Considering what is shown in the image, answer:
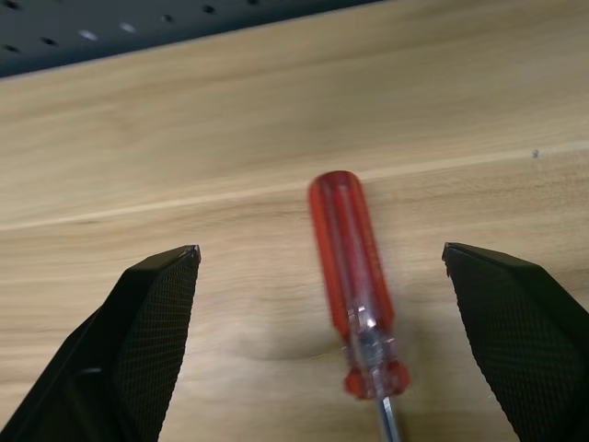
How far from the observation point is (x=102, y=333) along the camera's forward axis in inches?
2.43

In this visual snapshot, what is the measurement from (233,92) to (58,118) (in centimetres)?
11.1

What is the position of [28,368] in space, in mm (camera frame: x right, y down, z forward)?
(-124, 68, 166)

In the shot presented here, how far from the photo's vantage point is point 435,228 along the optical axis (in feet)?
0.495

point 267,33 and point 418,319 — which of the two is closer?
point 418,319

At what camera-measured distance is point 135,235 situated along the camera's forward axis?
178 mm

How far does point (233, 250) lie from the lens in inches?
6.47

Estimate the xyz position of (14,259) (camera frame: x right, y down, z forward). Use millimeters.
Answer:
(-148, 19, 188)

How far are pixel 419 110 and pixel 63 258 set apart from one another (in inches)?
7.50

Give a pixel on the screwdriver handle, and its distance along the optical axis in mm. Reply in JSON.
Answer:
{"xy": [355, 277], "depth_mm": 141}

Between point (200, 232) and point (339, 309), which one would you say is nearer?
point (339, 309)

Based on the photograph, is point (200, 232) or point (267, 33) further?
point (267, 33)

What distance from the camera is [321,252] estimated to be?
0.494 ft

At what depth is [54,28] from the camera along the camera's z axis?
20.3 centimetres

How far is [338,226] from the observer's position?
14.8 cm

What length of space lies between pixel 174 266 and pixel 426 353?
0.326 ft

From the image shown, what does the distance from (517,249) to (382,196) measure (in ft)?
0.188

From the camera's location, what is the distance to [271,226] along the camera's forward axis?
0.540 ft
